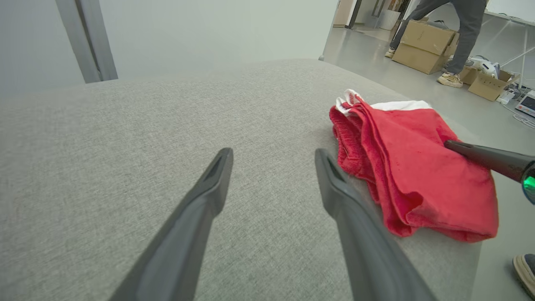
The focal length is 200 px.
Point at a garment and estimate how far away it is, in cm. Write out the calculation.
Position in the image: (409, 167)
Opposite edges: (345, 97), (476, 242)
Apparent size = sqrt((476 - 345)^2 + (242 - 97)^2) = 195 px
Real size ≈ 18.9 cm
Distance from the camera = focal length * real size / apparent size = 200 * 18.9 / 195 = 19.4 cm
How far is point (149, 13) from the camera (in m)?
0.512
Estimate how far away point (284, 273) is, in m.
0.130
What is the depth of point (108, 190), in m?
0.148
